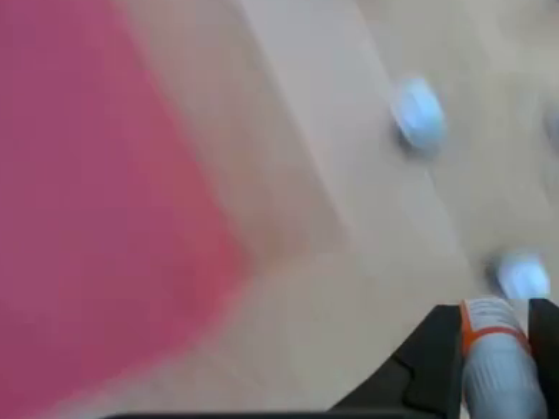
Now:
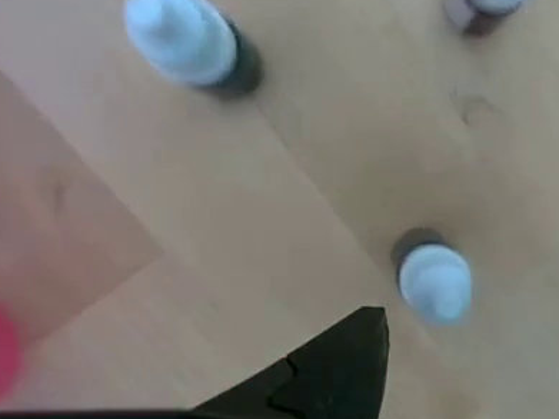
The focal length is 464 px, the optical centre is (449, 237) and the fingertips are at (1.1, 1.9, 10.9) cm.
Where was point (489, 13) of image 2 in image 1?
out of view
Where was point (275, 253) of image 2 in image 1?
[412, 256]
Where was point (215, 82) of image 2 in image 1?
[422, 146]
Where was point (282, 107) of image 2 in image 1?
[440, 167]
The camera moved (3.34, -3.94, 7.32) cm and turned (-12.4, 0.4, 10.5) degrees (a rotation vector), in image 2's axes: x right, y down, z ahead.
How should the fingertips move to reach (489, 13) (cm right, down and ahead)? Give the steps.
In image 1: out of view, so can't triangulate
Estimated depth ≈ 12.6 cm
Right of the camera = (x - centre x) · depth / focal length = (489 - 449) · 12.6 / 464 = 1.1 cm
Down from the camera = (y - centre y) · depth / focal length = (13 - 237) · 12.6 / 464 = -6.1 cm
Offset = (right, down, depth) - fingertips = (1.1, -6.1, 12.6) - (1.1, 1.9, 10.9) = (0.0, -8.0, 1.7) cm
Between the fingers? no
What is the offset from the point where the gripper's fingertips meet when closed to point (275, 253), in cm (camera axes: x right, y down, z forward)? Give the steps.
In image 1: (412, 256)
Lens distortion: small
Without the rotation = (412, 256) rotated by (12.4, -0.4, -10.5) degrees = (403, 162)
Disparity in x = 403 - 275 = 128 px
Pixels from centre = 403 - 449 = -46 px
Depth = (focal length · move right - pixels from centre · move ahead) / disparity = (464 · 3.34 - (-46) · 7.32) / 128 = (1549.76 - (-336.72)) / 128 = 1886.48 / 128 = 14.7 cm
Right of the camera = (x - centre x) · depth / focal length = (275 - 449) · 14.7 / 464 = -5.5 cm
Down from the camera = (y - centre y) · depth / focal length = (253 - 237) · 14.7 / 464 = 0.5 cm
Offset = (right, down, depth) - fingertips = (-5.5, 0.5, 14.7) - (1.1, 1.9, 10.9) = (-6.6, -1.4, 3.8) cm
Between the fingers? no
